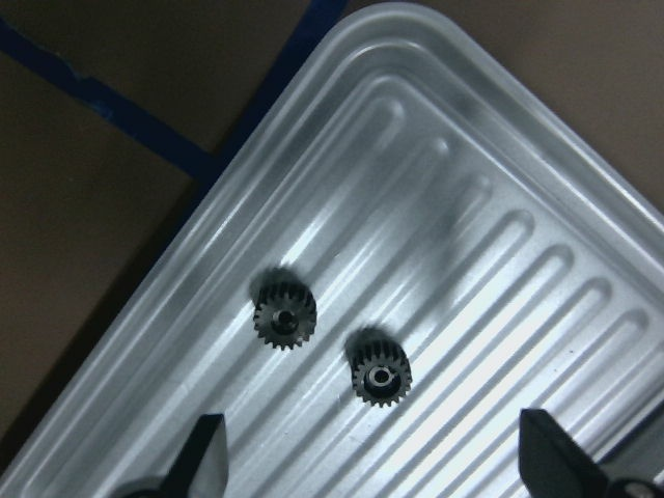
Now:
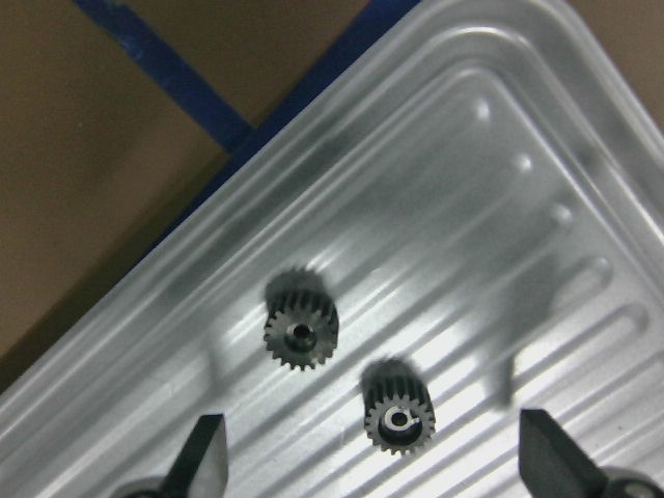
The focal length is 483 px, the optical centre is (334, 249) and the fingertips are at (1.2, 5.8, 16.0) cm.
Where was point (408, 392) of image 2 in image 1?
[383, 352]
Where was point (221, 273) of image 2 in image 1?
[210, 281]
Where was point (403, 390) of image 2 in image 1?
[379, 351]
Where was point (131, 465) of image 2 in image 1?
[164, 460]
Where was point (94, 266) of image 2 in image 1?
[104, 295]
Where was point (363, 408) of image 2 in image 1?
[350, 373]
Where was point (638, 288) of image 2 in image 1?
[558, 230]
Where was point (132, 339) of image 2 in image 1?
[146, 351]
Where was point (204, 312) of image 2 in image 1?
[202, 317]
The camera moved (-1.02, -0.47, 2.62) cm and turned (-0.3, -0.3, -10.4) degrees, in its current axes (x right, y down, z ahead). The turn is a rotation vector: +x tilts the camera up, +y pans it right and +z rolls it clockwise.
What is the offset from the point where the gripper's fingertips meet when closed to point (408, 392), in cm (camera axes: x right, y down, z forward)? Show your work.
Same point in image 1: (383, 352)
Lens distortion: small
With the camera's turn undone = (383, 352) rotated by (0.3, 0.3, 10.4) degrees = (366, 357)
Parallax in x = 366 - 408 = -42 px
Pixels from centre = 366 - 334 = 32 px
Depth = (focal length * move right - pixels from centre * move ahead) / parallax = (483 * (-1.02) - 32 * 2.62) / (-42) = (-492.66 - 83.84) / (-42) = -576.5 / (-42) = 13.7 cm
Right of the camera = (x - centre x) * depth / focal length = (408 - 334) * 13.7 / 483 = 2.1 cm
Down from the camera = (y - centre y) * depth / focal length = (392 - 249) * 13.7 / 483 = 4.1 cm
From the fingertips = (right, down, depth) - fingertips = (2.1, 4.1, 13.7) - (1.2, 5.8, 16.0) = (0.9, -1.7, -2.3) cm
Between the fingers? no
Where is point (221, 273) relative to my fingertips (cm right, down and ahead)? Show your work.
Same point in image 1: (210, 281)
Lens distortion: small
With the camera's turn undone = (210, 281) rotated by (0.3, 0.3, 10.4) degrees = (209, 256)
Parallax in y = 256 - 273 = -17 px
Pixels from centre = 256 - 249 = 7 px
Depth = (focal length * move down - pixels from centre * move ahead) / parallax = (483 * (-0.47) - 7 * 2.62) / (-17) = (-227.01 - 18.34) / (-17) = -245.35 / (-17) = 14.4 cm
Right of the camera = (x - centre x) * depth / focal length = (221 - 334) * 14.4 / 483 = -3.4 cm
Down from the camera = (y - centre y) * depth / focal length = (273 - 249) * 14.4 / 483 = 0.7 cm
From the fingertips = (right, down, depth) - fingertips = (-3.4, 0.7, 14.4) - (1.2, 5.8, 16.0) = (-4.6, -5.1, -1.6) cm
Between the fingers? no
